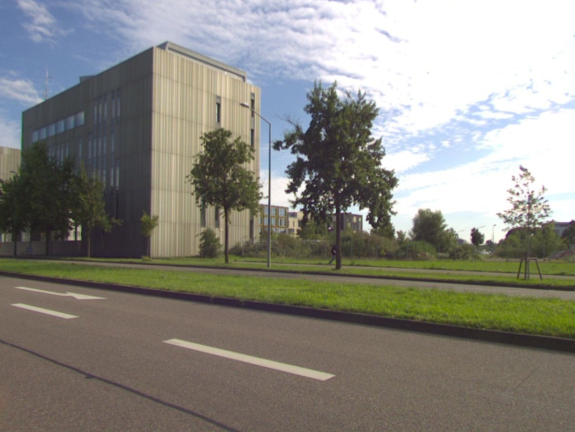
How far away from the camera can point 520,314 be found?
7.52m

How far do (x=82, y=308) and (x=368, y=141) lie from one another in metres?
20.5

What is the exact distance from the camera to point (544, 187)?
65.4 feet

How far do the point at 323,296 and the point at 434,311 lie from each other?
9.51ft

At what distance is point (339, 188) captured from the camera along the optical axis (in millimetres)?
27674

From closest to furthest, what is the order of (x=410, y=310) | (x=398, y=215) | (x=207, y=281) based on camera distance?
(x=410, y=310) → (x=207, y=281) → (x=398, y=215)

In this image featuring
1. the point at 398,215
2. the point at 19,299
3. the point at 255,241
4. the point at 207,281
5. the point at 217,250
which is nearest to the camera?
the point at 19,299

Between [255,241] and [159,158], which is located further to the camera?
[255,241]

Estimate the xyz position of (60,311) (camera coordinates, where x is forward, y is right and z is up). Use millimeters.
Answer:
(9611, -4872, -1996)

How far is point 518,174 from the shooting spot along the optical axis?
20651 millimetres

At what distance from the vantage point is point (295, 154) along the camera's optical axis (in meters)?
28.3

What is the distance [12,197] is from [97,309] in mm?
47854

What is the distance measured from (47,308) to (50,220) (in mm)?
44742

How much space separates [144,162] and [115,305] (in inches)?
1736

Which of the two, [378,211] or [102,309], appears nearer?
[102,309]

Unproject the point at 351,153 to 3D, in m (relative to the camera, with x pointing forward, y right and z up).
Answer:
(24.53, 3.36, 3.21)

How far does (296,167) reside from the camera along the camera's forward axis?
25.9m

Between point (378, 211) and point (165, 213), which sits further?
point (165, 213)

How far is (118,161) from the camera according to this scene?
55799 millimetres

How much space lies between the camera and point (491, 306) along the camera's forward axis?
8887 millimetres

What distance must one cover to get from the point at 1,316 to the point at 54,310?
1.01 metres

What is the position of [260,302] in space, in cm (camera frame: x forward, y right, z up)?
(965, -58, -179)

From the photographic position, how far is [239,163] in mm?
32497
